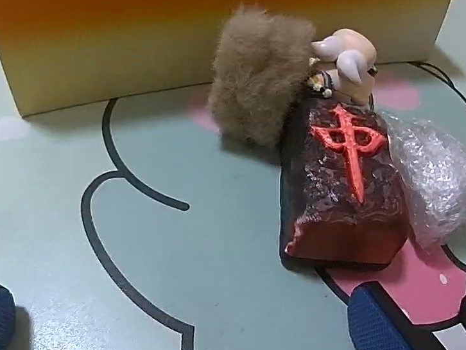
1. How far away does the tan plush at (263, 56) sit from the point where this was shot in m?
0.123 metres
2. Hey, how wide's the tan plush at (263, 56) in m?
0.030 metres
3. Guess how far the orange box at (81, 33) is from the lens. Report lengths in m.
0.140 metres
